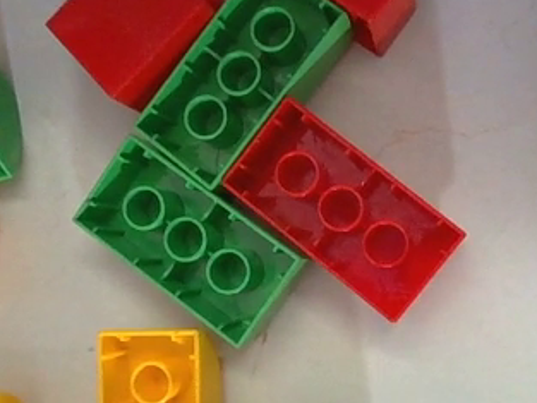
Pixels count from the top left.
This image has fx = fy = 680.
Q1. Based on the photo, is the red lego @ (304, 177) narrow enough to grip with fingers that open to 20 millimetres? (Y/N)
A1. N

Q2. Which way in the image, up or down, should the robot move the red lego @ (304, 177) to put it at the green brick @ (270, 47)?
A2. up

